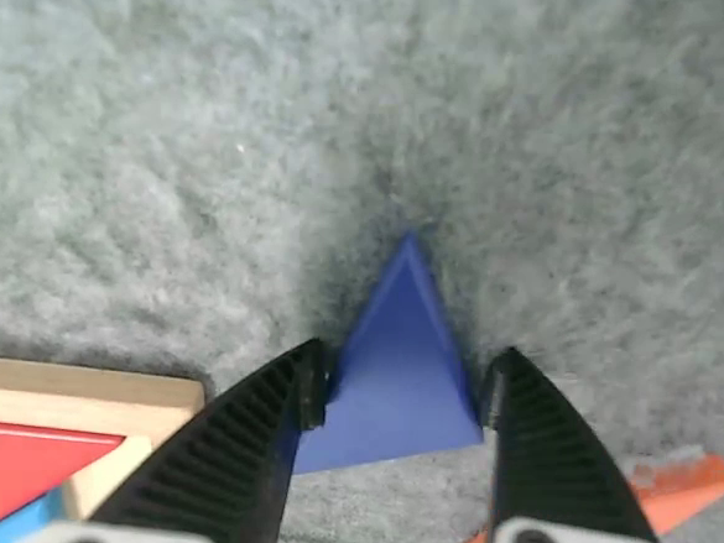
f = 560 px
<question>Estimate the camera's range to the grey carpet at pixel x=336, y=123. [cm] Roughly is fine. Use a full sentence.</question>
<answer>From the viewpoint of this photo, the grey carpet at pixel x=336, y=123 is 9 cm away.</answer>
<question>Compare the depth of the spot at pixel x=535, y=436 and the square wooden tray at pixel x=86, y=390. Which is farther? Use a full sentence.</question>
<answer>In this photo, of the spot at pixel x=535, y=436 and the square wooden tray at pixel x=86, y=390, the more distant one is the square wooden tray at pixel x=86, y=390.</answer>
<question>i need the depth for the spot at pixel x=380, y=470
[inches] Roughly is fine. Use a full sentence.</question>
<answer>In this image, the depth of the spot at pixel x=380, y=470 is roughly 5 in.</answer>
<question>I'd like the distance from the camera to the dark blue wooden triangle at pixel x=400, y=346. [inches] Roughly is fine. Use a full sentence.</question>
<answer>Seen from the camera, the dark blue wooden triangle at pixel x=400, y=346 lies at a depth of 4 in.</answer>
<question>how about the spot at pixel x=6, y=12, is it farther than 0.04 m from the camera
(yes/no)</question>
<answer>yes</answer>
